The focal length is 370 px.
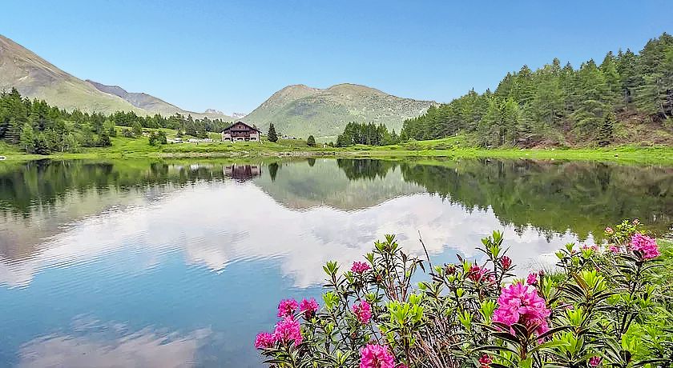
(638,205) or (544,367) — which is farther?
(638,205)

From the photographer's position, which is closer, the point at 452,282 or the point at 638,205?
the point at 452,282

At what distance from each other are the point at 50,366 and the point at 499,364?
9.18 metres

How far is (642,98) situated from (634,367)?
100 m

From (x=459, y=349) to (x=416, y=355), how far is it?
616 millimetres

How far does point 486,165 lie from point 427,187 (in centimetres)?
2985

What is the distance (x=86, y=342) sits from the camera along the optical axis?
8516 mm

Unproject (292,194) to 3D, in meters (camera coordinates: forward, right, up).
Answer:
(32.31, -3.86, -0.96)

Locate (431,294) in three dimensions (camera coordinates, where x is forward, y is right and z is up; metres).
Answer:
(4.50, 1.17, -1.36)

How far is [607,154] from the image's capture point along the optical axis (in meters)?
64.4

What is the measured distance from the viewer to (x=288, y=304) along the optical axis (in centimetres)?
461

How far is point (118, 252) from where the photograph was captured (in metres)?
15.2

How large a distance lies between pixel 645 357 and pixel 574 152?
83.8m

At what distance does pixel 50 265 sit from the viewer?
13508 millimetres

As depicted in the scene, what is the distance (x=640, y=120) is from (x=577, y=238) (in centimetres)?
8187

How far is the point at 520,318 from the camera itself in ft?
6.85

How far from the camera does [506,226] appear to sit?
18.1 metres

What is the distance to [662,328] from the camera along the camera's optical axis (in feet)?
9.69

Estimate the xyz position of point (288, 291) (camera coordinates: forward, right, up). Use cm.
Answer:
(1084, -144, -320)

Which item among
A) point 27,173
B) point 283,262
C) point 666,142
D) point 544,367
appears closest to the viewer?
point 544,367

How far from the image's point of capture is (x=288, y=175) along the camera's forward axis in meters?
50.2

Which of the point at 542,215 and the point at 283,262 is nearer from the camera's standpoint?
the point at 283,262

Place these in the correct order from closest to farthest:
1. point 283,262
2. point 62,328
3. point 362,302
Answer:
point 362,302 < point 62,328 < point 283,262
